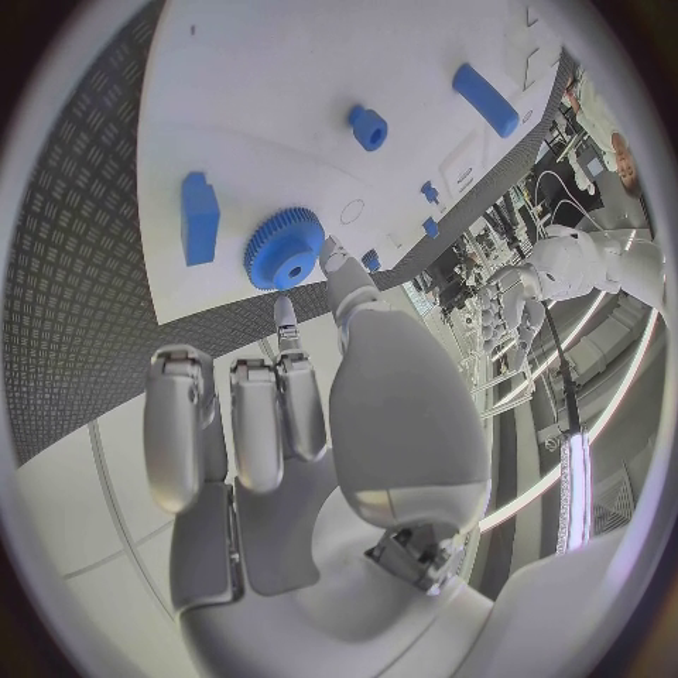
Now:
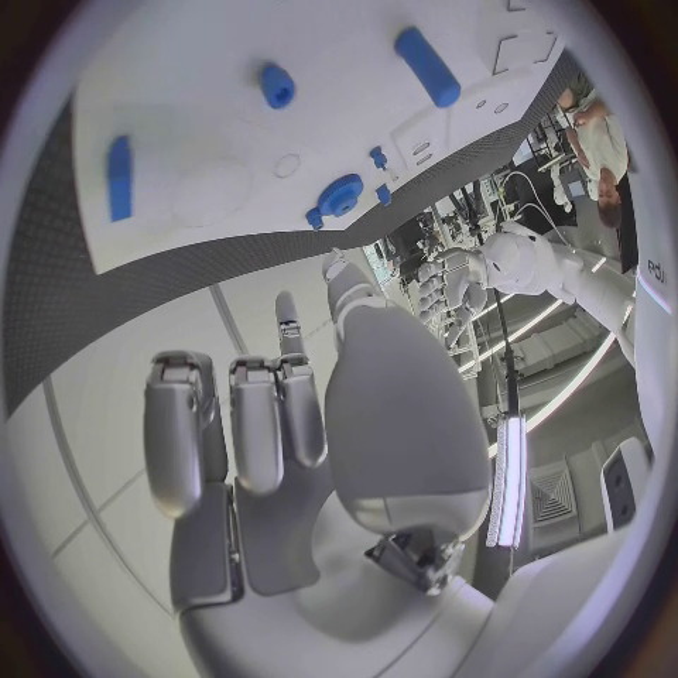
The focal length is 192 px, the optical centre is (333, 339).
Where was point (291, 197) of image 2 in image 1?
[352, 242]
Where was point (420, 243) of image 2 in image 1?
[457, 269]
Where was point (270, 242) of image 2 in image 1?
[327, 289]
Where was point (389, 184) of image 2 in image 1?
[435, 216]
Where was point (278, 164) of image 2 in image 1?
[345, 209]
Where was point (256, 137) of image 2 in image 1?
[328, 182]
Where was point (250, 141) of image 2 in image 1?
[322, 187]
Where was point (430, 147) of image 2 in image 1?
[472, 172]
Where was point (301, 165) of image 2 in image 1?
[364, 209]
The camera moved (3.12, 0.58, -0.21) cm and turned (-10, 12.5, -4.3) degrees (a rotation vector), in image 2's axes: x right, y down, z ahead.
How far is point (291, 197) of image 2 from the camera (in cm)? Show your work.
Match in image 1: (352, 242)
Lens distortion: too large to triangulate
Estimated depth ≈ 18.0 cm
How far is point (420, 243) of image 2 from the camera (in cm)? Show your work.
Match in image 1: (457, 269)
Lens distortion: too large to triangulate
Estimated depth ≈ 168.8 cm
